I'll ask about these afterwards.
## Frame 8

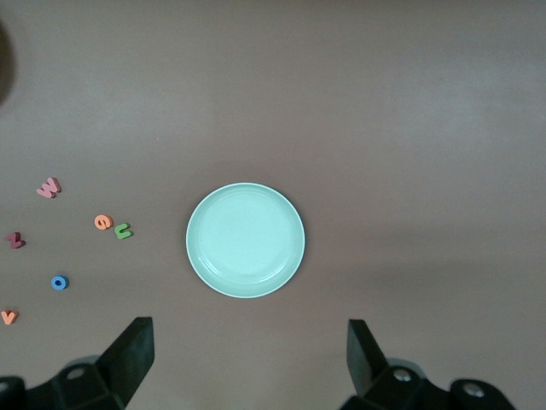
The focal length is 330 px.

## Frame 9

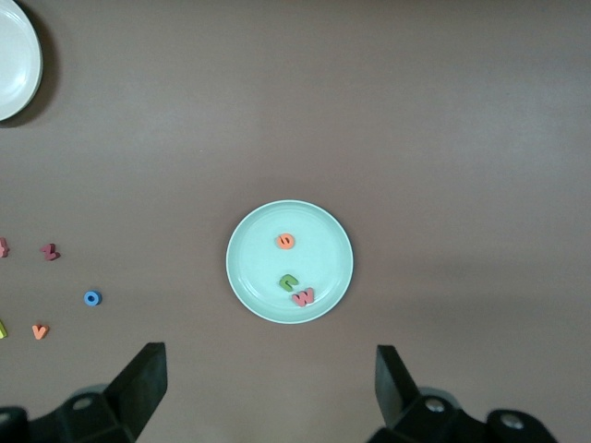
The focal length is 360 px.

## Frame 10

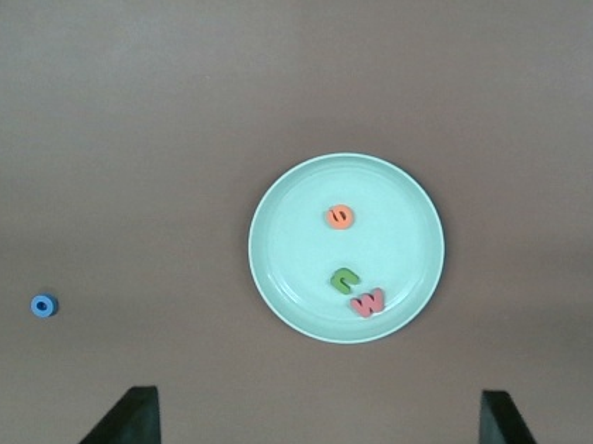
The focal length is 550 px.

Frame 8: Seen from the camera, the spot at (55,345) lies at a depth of 60.3 centimetres.
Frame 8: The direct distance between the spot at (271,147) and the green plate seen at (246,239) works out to 16.3 centimetres.
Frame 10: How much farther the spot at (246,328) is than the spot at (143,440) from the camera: 46.6 centimetres.
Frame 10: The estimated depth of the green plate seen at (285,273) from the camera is 58.5 centimetres.
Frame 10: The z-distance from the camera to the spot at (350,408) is 61.3 centimetres.
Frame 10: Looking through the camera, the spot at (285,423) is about 62.8 centimetres away.
